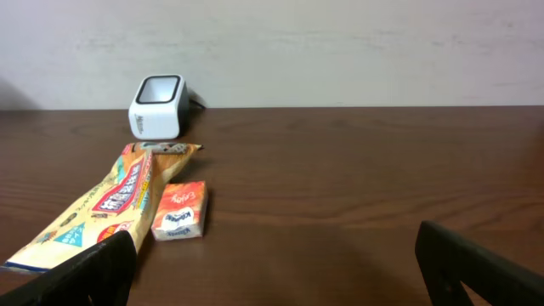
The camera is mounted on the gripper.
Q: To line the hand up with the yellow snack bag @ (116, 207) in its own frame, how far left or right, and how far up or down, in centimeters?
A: 17.0 cm to the left, 11.0 cm down
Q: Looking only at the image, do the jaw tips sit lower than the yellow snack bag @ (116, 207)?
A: yes
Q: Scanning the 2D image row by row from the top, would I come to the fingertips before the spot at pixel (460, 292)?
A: yes
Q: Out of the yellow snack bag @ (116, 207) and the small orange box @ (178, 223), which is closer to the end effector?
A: the small orange box
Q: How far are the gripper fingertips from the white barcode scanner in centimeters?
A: 44.1 cm
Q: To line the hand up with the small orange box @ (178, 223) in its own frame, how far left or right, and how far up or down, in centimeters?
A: 9.6 cm to the left, 11.7 cm down
